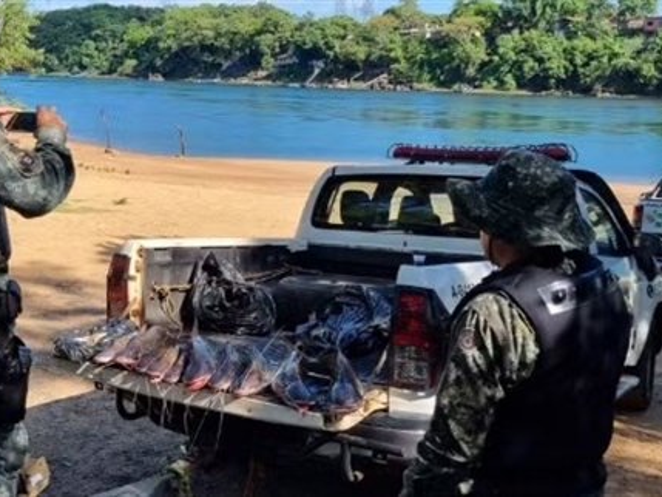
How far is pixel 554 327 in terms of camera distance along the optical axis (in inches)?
94.7

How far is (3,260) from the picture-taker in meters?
3.46

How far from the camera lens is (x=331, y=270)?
6199 millimetres

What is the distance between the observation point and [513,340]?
2375 mm

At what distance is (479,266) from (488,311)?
7.31ft

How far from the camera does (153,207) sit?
1740cm

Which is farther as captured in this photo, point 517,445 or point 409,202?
point 409,202

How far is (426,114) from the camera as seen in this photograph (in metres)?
73.9

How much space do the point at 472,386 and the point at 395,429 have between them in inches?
71.8

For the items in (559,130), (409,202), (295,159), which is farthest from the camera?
(559,130)

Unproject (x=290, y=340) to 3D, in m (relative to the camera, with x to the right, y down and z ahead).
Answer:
(-0.19, 0.43, 5.06)

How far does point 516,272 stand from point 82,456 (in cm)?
363

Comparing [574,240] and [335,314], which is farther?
[335,314]

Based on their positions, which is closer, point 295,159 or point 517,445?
point 517,445

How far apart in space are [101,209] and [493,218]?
14752mm

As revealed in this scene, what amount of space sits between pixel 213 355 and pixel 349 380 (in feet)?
2.11

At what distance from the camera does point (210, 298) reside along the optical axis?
539 centimetres

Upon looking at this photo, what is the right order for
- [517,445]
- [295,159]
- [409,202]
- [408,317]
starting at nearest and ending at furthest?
1. [517,445]
2. [408,317]
3. [409,202]
4. [295,159]

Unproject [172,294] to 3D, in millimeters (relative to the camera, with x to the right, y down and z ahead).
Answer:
(-795, 228, 5356)

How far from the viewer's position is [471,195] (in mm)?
2575

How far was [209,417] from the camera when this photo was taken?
453 cm

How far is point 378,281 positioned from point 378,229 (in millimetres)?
406

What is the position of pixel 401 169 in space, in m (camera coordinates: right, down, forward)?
(0.40, -0.45, 6.11)
